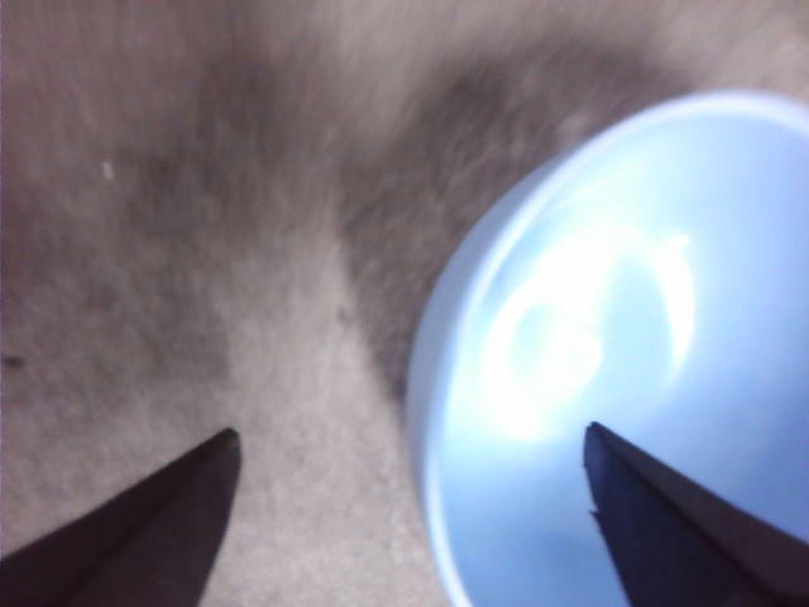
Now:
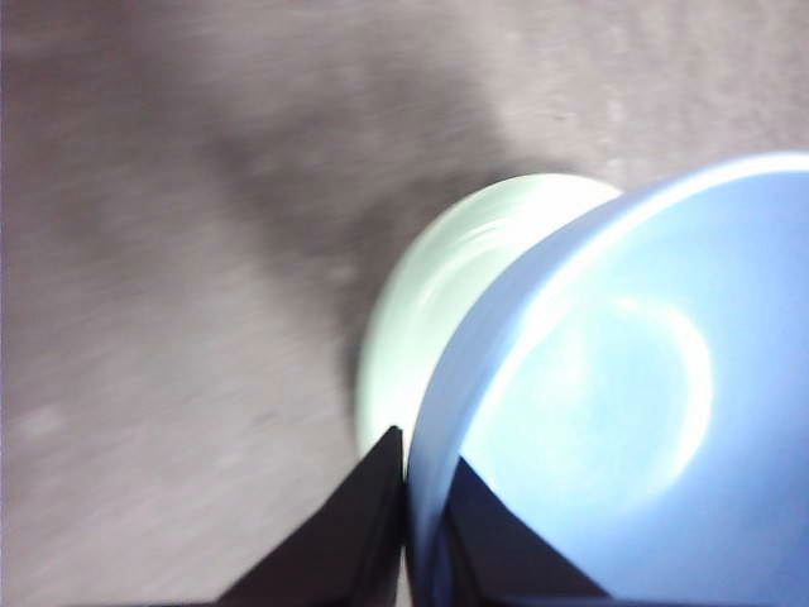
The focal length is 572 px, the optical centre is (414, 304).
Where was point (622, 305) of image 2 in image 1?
out of view
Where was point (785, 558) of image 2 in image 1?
out of view
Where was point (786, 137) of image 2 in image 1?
out of view
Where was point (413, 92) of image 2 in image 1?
out of view
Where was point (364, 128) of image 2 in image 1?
out of view
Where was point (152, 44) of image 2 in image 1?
out of view
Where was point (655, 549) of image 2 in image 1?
out of view
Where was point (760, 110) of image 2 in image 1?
out of view
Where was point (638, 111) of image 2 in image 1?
out of view
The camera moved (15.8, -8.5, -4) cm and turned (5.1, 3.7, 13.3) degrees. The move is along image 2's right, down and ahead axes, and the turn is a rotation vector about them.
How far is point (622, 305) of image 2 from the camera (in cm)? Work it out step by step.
In image 1: out of view, so can't triangulate
Depth by eye ~ 15.8 cm
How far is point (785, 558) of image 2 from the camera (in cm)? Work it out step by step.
In image 1: out of view, so can't triangulate
Depth by eye ~ 15.1 cm
